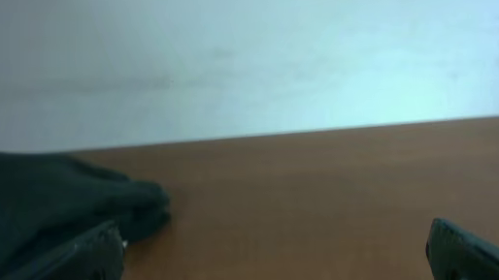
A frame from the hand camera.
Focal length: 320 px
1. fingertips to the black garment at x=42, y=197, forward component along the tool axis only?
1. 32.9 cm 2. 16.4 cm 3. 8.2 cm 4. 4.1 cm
2.
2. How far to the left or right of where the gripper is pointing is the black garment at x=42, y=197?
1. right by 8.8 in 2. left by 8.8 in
2.
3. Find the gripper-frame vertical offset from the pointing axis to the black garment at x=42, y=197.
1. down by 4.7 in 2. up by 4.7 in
1.
